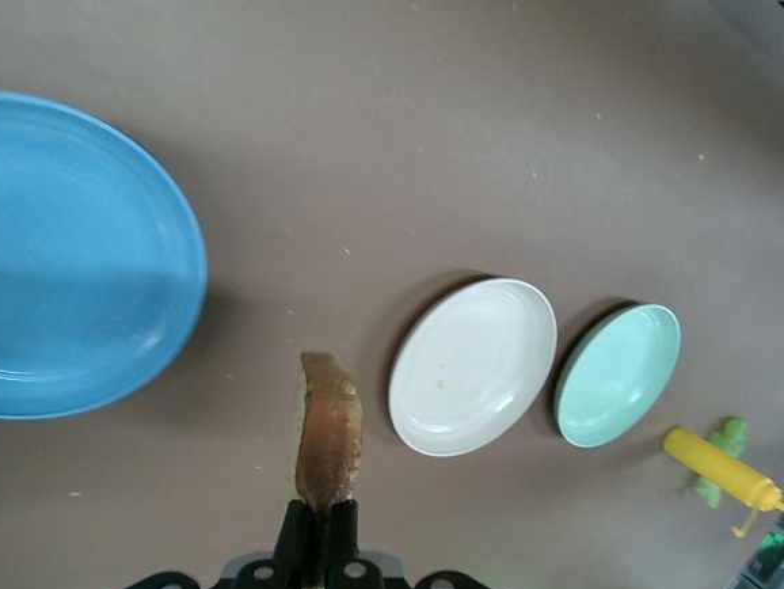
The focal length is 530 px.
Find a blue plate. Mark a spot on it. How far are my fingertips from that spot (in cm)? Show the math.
Where the fingertips would meet: pixel (321, 530), depth ~ 16.4 cm
Blue plate: pixel (61, 250), depth ~ 32.7 cm
Forward = object depth - fingertip depth = 32.7 - 16.4 = 16.3 cm
Right of the fingertips ~ -17.3 cm
Down from the fingertips ~ -11.3 cm
Total distance = sqrt(forward**2 + right**2 + down**2) = sqrt(16.3**2 + (-17.3)**2 + (-11.3)**2) = 26.3 cm
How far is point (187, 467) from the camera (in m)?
0.450
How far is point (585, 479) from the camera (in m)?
0.768
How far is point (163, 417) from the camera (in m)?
0.418
